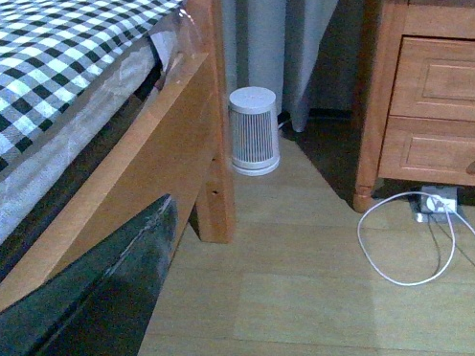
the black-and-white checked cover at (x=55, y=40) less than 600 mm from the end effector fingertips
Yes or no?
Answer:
Yes.
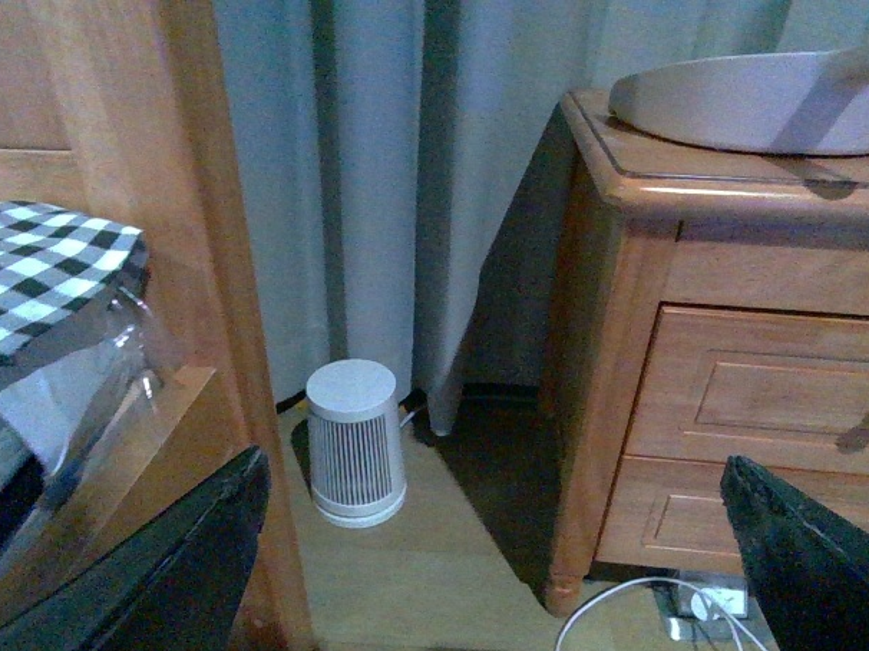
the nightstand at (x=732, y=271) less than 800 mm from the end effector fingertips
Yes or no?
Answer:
Yes.
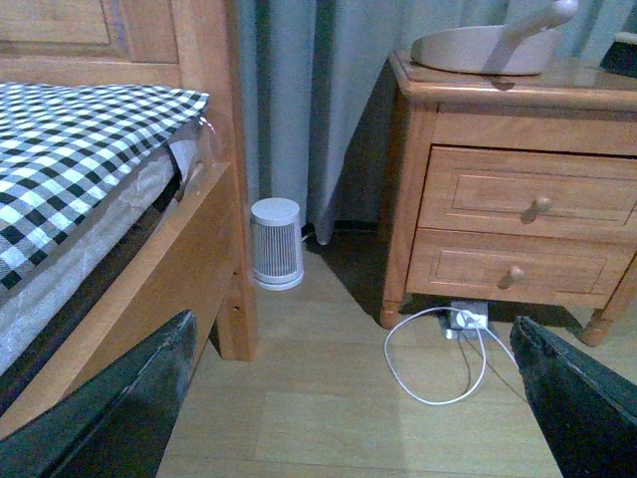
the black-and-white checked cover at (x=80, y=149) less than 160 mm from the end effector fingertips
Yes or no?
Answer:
No.
